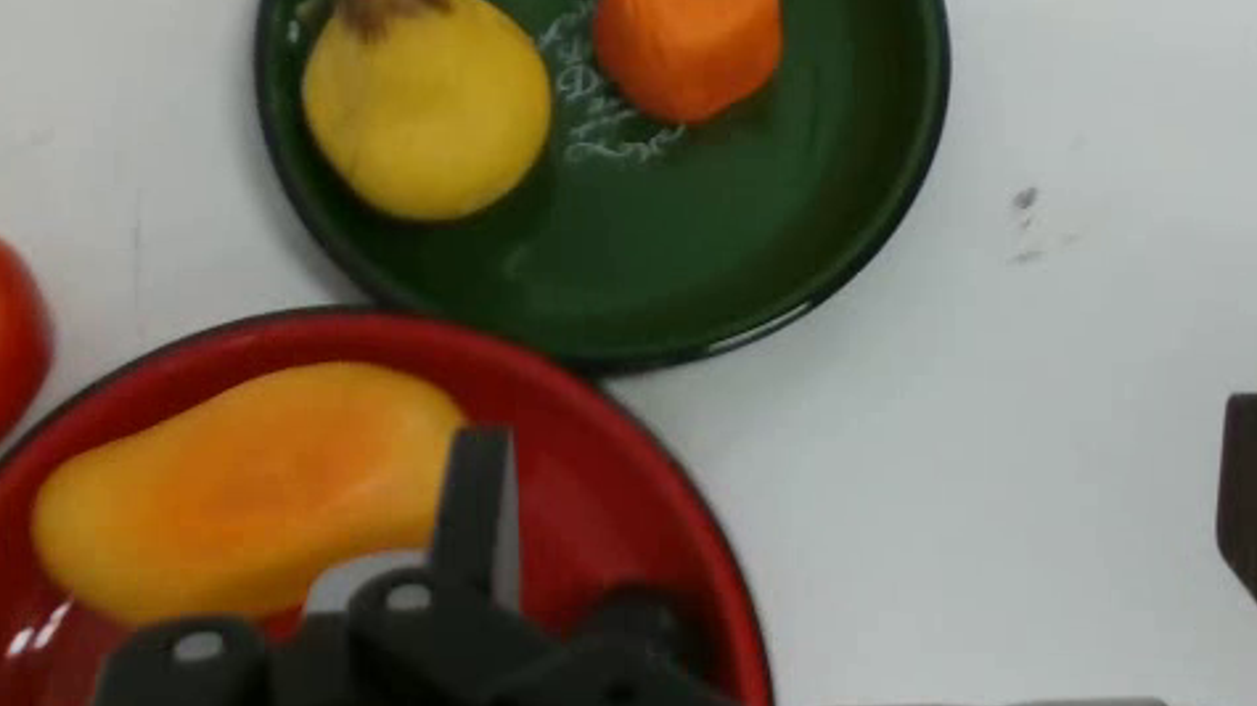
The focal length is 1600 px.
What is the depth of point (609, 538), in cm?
46.9
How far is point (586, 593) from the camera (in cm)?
46.7
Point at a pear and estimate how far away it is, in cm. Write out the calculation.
Position in the image: (424, 99)
Edge pixels: (335, 170), (498, 7)
Size in pixels = √((498 - 335)² + (170 - 7)²) = 231 px
Actual size ≈ 7.0 cm
Depth = focal length × actual size / size in pixels = 1600 × 7.0 / 231 = 48.5 cm
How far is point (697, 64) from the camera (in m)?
0.504
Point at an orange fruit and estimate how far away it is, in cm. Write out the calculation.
Position in the image: (689, 14)
Edge pixels: (596, 9), (779, 9)
Size in pixels = 779 - 596 = 183 px
Actual size ≈ 5.9 cm
Depth = focal length × actual size / size in pixels = 1600 × 5.9 / 183 = 51.6 cm
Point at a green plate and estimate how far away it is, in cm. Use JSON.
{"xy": [842, 167], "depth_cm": 52.2}
